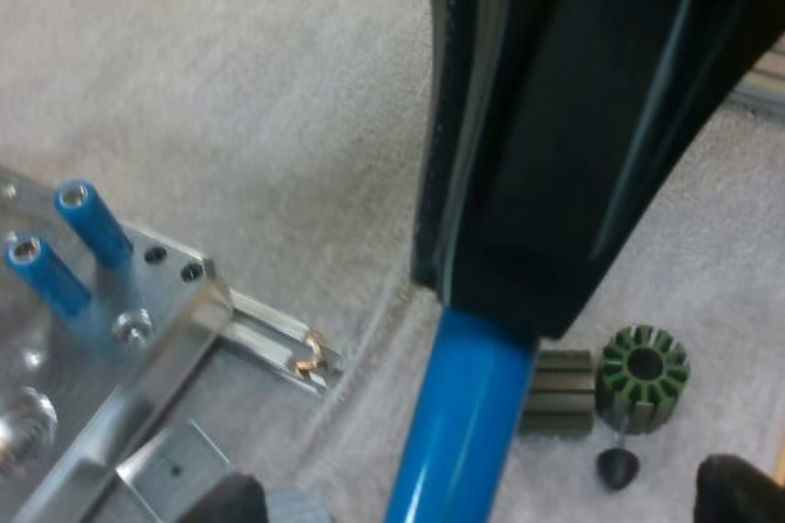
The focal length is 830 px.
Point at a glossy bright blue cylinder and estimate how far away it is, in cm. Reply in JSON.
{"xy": [30, 258], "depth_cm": 35.3}
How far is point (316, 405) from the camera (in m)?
0.42
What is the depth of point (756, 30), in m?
0.11
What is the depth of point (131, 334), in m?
0.38
